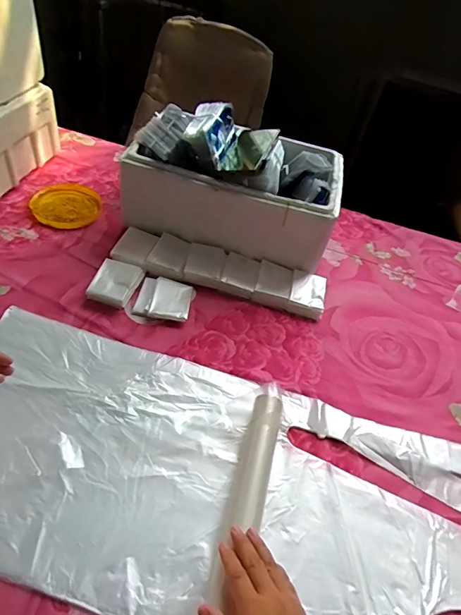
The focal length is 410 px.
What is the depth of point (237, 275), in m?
0.745
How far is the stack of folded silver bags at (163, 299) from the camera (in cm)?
71.5
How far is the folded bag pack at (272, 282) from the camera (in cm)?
76.2
